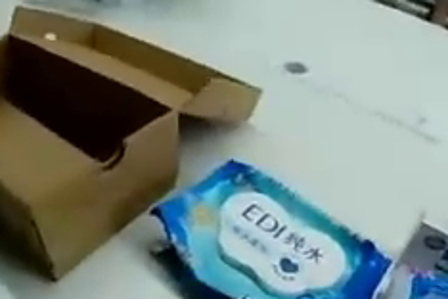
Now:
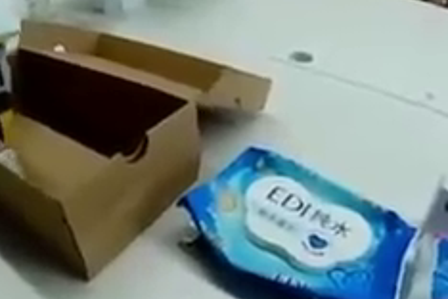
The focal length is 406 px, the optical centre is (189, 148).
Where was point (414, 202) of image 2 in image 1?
[393, 231]
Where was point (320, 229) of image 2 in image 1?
[293, 252]
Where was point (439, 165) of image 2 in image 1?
[422, 196]
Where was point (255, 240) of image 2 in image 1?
[226, 258]
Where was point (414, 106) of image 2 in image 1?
[405, 130]
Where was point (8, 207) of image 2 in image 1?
out of view
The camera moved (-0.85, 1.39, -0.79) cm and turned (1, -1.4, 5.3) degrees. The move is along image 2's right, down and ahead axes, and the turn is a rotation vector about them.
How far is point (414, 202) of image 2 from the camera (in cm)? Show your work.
Same point in image 1: (393, 231)
Lens distortion: too large to triangulate
Depth by eye ≈ 36.1 cm
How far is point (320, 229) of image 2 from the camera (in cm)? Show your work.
Same point in image 1: (293, 252)
Lens distortion: too large to triangulate
Depth by eye ≈ 30.1 cm
